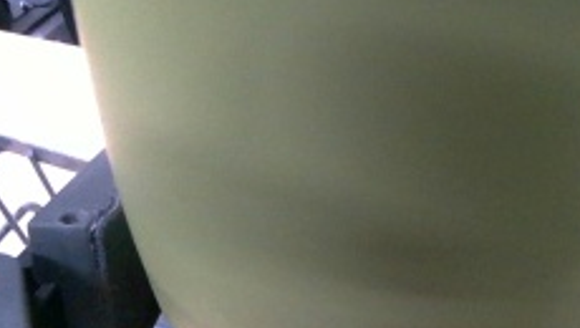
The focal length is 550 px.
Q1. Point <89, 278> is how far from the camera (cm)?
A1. 7.4

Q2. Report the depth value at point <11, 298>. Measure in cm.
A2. 6.6

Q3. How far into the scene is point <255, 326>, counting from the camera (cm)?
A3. 6.6

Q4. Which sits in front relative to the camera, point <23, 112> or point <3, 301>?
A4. point <3, 301>

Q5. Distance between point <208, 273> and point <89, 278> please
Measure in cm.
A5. 1.9

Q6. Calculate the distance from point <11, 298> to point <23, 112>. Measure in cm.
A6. 37.6

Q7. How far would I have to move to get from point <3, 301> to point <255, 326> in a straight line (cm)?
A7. 2.8

